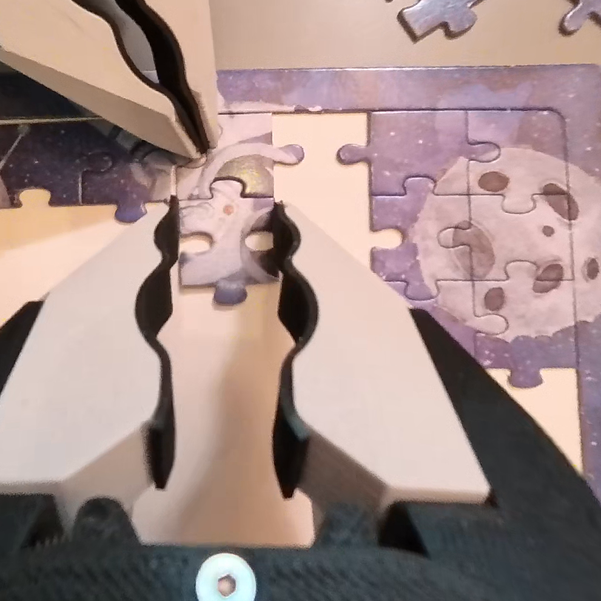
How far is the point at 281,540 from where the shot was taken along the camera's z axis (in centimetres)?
16.0

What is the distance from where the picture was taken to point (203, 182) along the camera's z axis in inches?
5.94

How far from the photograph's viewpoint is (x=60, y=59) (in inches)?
3.94

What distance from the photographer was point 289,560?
56 mm

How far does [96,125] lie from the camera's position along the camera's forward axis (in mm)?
145

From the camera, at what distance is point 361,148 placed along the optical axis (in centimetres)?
15.7

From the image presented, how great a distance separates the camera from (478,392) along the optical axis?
0.273 ft
